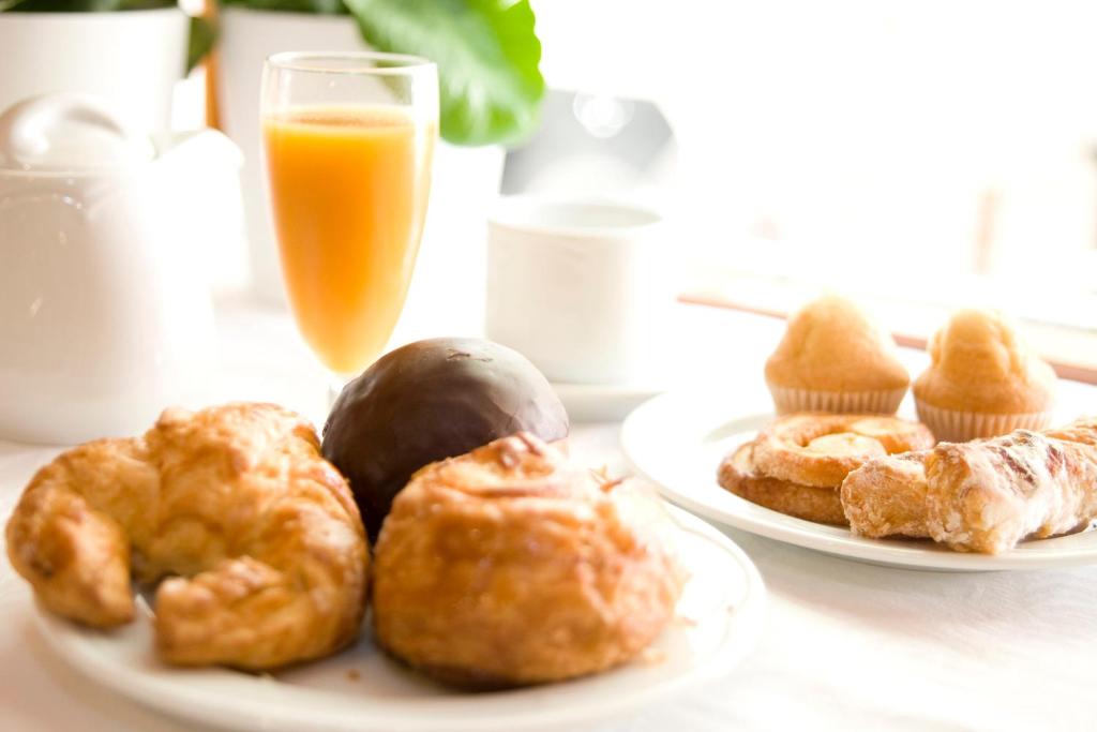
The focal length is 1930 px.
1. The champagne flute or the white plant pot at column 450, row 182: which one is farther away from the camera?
the white plant pot
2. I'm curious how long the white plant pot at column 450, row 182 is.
0.194 metres
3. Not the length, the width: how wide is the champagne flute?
0.062 metres
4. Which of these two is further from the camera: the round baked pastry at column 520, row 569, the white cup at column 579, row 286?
the white cup
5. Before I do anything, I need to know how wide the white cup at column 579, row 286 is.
0.077 metres
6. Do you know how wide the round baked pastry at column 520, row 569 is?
0.082 metres
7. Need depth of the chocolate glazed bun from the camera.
0.591 metres
